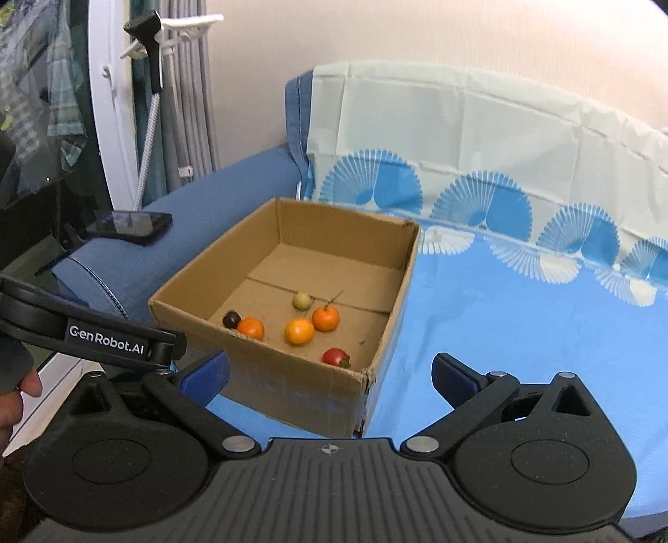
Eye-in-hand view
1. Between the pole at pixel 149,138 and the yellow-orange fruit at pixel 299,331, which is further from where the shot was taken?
It would be the pole.
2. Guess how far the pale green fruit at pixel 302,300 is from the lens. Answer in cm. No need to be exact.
Maybe 48 cm.
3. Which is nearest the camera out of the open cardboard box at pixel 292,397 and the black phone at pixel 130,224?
The open cardboard box, by the look of it.
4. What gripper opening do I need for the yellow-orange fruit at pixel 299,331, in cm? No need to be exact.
I'd put it at 4 cm.
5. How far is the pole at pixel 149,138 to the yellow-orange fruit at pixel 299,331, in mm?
My estimate is 730 mm.
